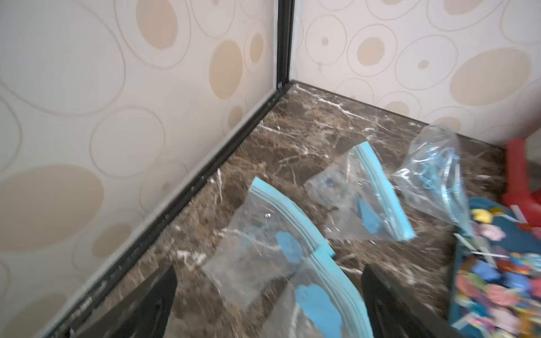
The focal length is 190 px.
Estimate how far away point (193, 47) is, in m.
0.30
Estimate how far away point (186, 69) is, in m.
0.30
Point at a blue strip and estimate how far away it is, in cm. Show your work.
Position in the image: (286, 204)
Endpoints: (254, 178), (334, 254)
Apparent size = √((334 - 254)² + (254 - 178)²) = 110 px
Physical size ≈ 15.2 cm
Depth = focal length · physical size / apparent size = 190 · 15.2 / 110 = 26.3 cm
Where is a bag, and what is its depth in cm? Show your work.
Position in the image: (352, 187)
Endpoints: (327, 218), (392, 187)
Apparent size = √((392 - 327)² + (218 - 187)²) = 72 px
Physical size ≈ 11.1 cm
Depth = focal length · physical size / apparent size = 190 · 11.1 / 72 = 29.3 cm
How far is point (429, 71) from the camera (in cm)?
39.7
